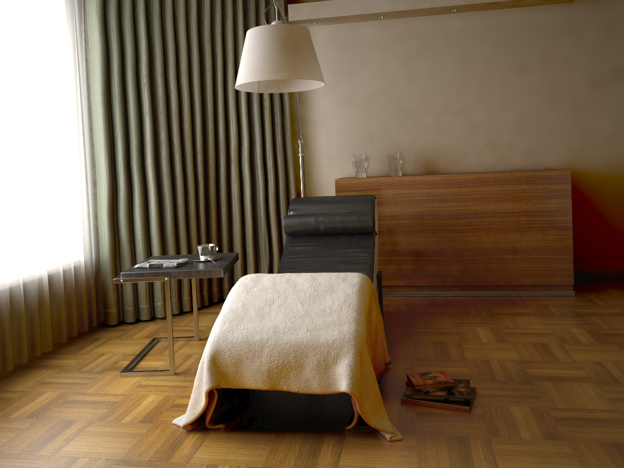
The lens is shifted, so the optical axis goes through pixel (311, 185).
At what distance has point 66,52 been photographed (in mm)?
3306

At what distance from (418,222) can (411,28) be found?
1586 millimetres

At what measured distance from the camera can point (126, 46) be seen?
11.7ft

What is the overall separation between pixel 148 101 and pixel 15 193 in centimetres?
113

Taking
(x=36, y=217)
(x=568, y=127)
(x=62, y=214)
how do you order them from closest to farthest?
(x=36, y=217)
(x=62, y=214)
(x=568, y=127)

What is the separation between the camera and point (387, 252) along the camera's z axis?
4.02 meters

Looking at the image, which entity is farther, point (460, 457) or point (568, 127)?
point (568, 127)

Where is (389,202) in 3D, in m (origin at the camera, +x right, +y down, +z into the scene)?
(0.58, 0.13, 4.00)

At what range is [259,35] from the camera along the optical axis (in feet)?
8.29

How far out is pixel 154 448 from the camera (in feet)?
6.47

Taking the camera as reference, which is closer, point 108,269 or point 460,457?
point 460,457

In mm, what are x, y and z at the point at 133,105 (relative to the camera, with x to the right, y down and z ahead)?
(-1189, -537, 3590)

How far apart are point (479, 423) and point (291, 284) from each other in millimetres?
922

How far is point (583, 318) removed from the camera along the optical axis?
130 inches

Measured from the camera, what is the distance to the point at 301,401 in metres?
2.31

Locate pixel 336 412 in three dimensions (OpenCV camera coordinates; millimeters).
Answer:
(101, 926, 2193)

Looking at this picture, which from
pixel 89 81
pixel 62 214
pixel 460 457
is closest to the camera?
pixel 460 457

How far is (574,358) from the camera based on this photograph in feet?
8.71

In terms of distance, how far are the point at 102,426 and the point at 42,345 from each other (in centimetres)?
105

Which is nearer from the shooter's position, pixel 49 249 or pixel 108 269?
pixel 49 249

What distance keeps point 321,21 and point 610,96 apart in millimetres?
2308

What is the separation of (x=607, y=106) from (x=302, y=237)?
2.60m

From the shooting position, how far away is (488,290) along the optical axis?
394 centimetres
